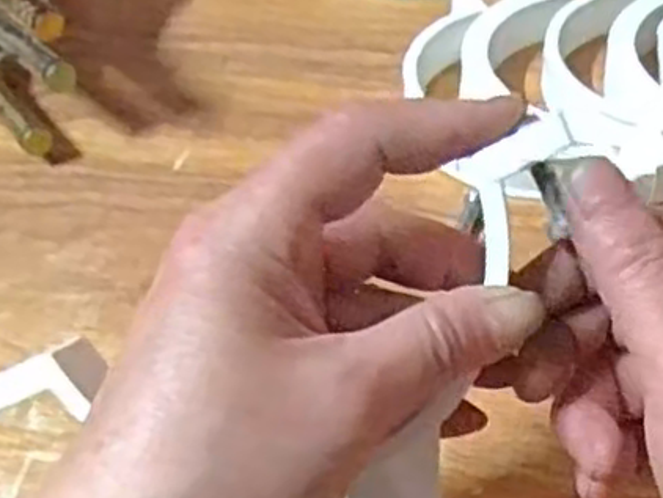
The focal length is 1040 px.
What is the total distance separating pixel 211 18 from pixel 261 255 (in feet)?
1.108

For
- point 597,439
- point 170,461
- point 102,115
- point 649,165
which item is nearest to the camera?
point 170,461

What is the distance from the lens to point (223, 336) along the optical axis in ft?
0.662

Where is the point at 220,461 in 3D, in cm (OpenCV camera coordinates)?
(-2.0, 3.9, 19.2)

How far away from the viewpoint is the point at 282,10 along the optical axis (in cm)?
52.9

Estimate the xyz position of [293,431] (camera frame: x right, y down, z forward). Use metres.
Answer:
(-0.007, 0.034, 0.196)

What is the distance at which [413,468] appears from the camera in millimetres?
251

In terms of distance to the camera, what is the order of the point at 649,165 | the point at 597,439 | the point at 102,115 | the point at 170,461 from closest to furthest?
the point at 170,461 < the point at 597,439 < the point at 649,165 < the point at 102,115

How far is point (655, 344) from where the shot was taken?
20.8 centimetres

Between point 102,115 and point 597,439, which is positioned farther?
point 102,115

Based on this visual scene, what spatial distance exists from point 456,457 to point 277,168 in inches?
5.40

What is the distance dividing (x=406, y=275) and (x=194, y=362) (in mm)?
73

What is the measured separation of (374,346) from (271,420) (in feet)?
0.096

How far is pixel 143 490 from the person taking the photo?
191mm

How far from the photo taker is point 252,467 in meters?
0.193

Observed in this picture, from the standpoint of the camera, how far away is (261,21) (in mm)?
522

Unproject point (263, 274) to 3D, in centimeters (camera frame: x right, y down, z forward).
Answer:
(-1.3, 0.5, 20.9)

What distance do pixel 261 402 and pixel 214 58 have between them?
0.326 metres

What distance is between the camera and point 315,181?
217 millimetres

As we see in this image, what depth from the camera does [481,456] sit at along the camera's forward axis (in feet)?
1.039

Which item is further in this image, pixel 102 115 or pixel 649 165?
pixel 102 115

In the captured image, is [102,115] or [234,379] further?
[102,115]

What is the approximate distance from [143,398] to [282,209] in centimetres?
4.6
